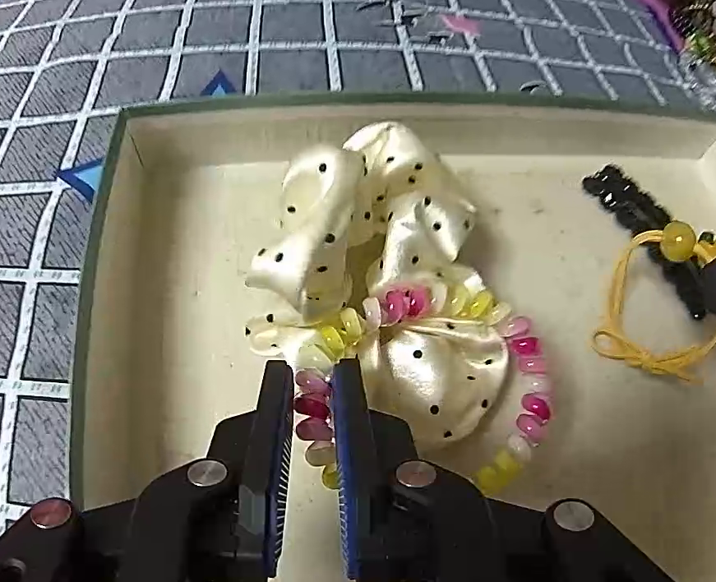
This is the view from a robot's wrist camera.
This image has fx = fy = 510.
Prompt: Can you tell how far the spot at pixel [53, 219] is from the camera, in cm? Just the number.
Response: 17.2

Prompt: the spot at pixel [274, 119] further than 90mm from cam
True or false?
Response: True

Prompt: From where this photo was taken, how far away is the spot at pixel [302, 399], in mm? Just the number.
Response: 129

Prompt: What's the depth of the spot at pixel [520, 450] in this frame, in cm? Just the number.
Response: 13.4

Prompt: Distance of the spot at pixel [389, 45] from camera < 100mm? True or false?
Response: False

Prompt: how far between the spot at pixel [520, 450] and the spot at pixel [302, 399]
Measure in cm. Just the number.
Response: 6.3

